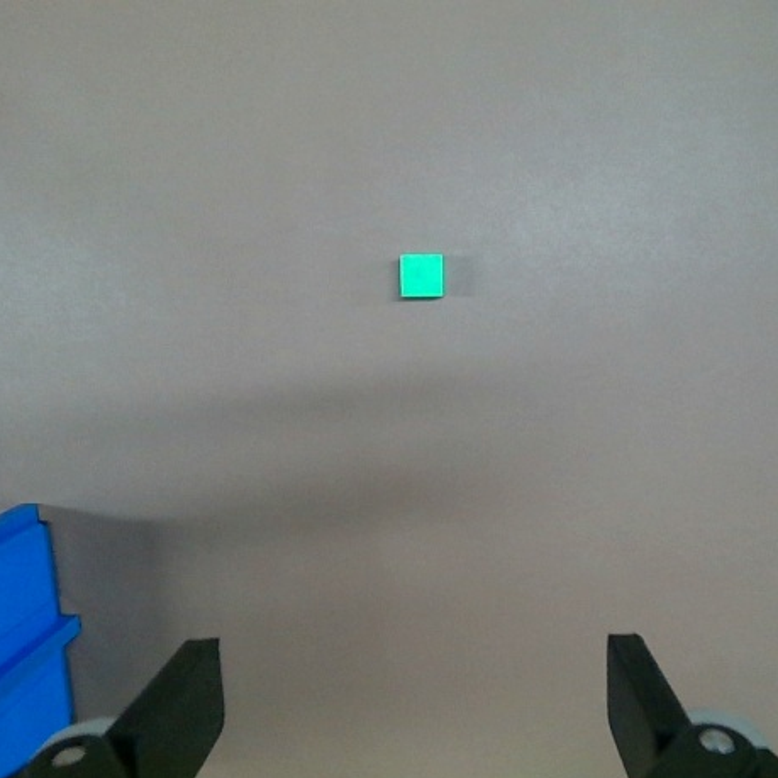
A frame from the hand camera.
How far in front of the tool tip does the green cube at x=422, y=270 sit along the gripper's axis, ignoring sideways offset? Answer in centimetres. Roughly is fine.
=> 41 cm.
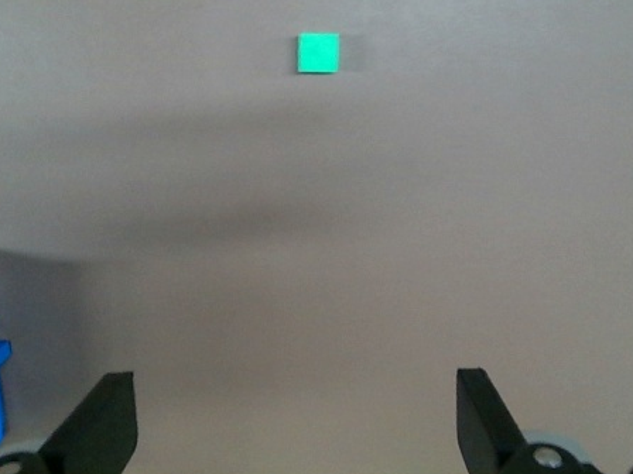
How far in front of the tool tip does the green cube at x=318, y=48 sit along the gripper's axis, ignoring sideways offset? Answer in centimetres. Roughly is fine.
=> 36 cm.
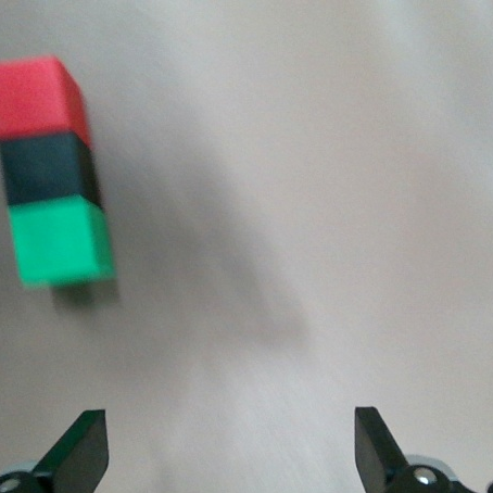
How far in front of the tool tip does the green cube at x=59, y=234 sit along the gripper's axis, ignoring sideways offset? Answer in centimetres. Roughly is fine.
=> 3 cm.
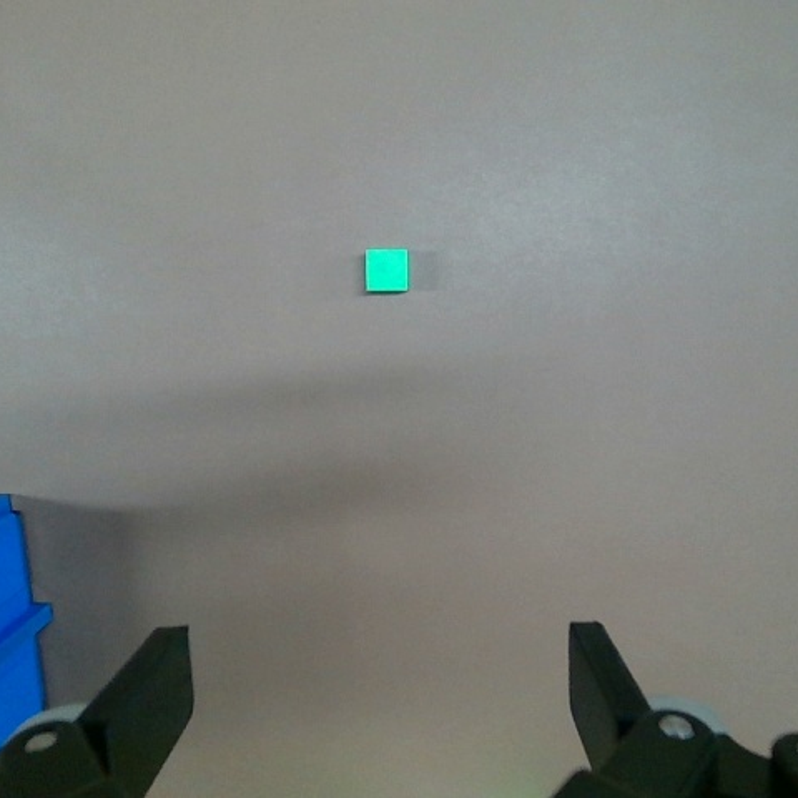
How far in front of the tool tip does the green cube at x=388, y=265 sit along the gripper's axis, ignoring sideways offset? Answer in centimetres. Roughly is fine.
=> 41 cm.
